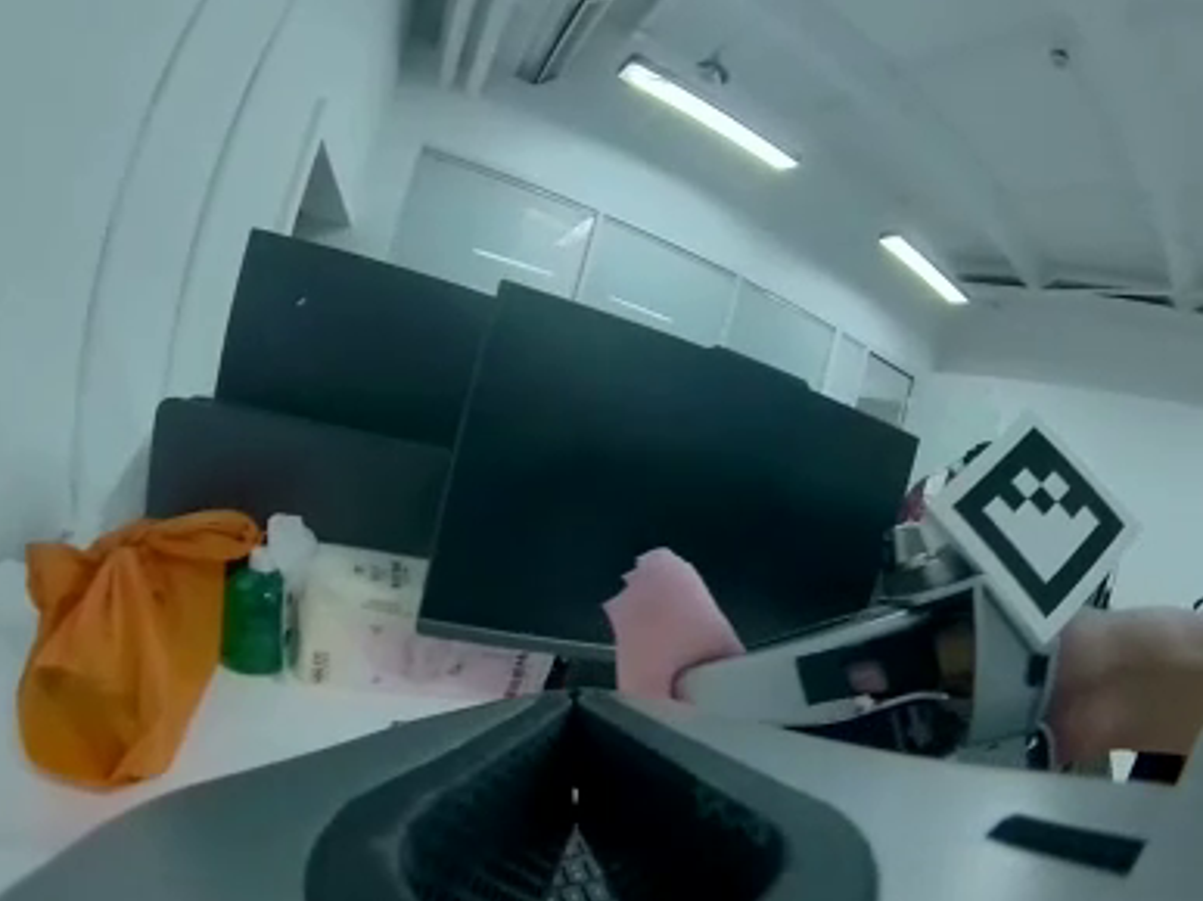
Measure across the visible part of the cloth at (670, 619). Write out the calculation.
True size ≈ 5.0 cm
Edge pixels: (617, 653), (709, 595)
Size in the image = √((709 - 617)² + (653 - 595)²) = 109 px
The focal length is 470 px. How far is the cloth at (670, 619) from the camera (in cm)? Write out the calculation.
Distance from the camera = focal length × true size / size in the image = 470 × 5.0 / 109 = 21.6 cm
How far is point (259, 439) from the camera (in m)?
0.442
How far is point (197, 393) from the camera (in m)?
0.975
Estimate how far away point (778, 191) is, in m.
3.174
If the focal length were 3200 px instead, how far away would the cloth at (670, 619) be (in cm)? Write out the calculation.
Distance from the camera = focal length × true size / size in the image = 3200 × 5.0 / 109 = 146.8 cm
